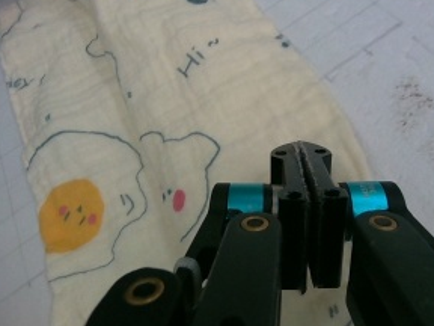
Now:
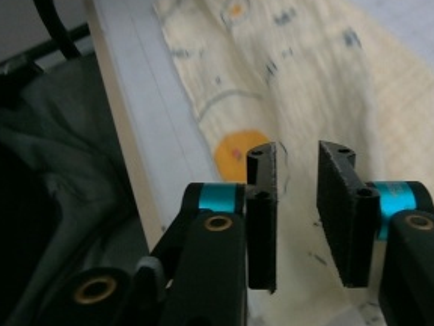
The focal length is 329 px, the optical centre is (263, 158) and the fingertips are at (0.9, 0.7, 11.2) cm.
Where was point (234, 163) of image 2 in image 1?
[60, 224]
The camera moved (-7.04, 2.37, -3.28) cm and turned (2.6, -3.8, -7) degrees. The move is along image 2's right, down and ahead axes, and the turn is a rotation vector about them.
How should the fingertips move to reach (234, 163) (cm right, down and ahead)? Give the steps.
Same point in image 1: (60, 224)
Lens distortion: small
Without the rotation = (60, 224) rotated by (-2.6, 3.8, 7) degrees = (80, 214)
Shift in x = 80 − 234 = -154 px
Pixels from centre = 80 − 263 = -183 px
Depth = (focal length × move right − pixels from centre × move ahead) / shift = (329 × (-7.04) − (-183) × (-3.28)) / (-154) = (-2316.16 − 600.24) / (-154) = -2916.4 / (-154) = 18.9 cm
Right of the camera = (x − centre x) × depth / focal length = (234 − 263) × 18.9 / 329 = -1.7 cm
Down from the camera = (y − centre y) × depth / focal length = (163 − 158) × 18.9 / 329 = 0.3 cm
Offset = (right, down, depth) − fingertips = (-1.7, 0.3, 18.9) − (0.9, 0.7, 11.2) = (-2.6, -0.4, 7.7) cm
Between the fingers? no
